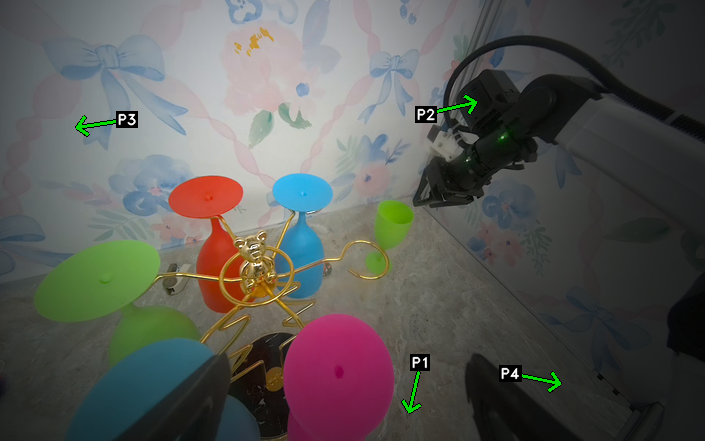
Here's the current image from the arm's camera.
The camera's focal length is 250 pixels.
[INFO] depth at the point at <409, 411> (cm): 43.1
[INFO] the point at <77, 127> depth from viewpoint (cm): 42.1
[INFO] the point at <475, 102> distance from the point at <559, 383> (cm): 54.4
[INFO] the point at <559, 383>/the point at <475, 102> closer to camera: point at <475, 102>
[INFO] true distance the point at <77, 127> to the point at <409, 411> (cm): 73.0
